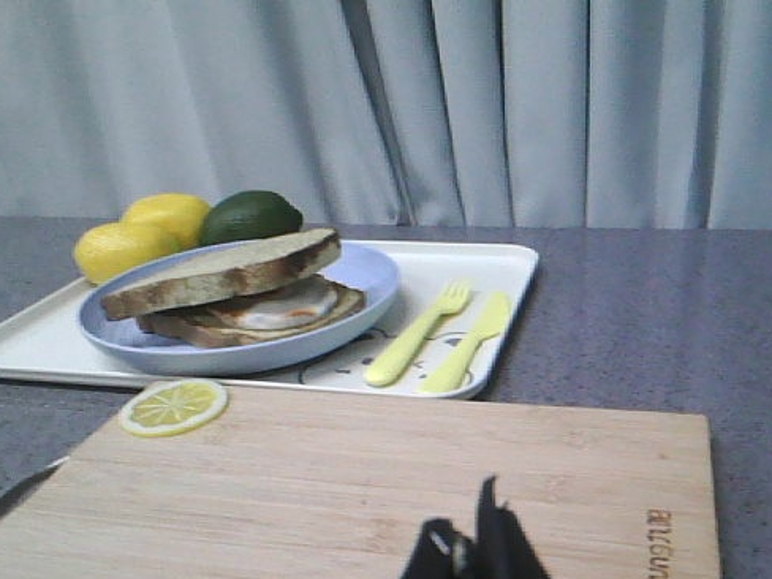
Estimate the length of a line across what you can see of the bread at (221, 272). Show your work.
Real size ≈ 16.2 cm
Opposite edges: (103, 296), (339, 250)
Size in pixels = √((339 − 103)² + (296 − 250)²) = 240 px
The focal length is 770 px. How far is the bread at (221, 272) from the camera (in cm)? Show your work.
Distance = focal length × real size / size in pixels = 770 × 16.2 / 240 = 52.0 cm
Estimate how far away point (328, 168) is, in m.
0.771
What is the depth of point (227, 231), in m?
0.675
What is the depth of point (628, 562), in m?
0.309
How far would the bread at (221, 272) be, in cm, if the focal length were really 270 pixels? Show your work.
Distance = focal length × real size / size in pixels = 270 × 16.2 / 240 = 18.2 cm
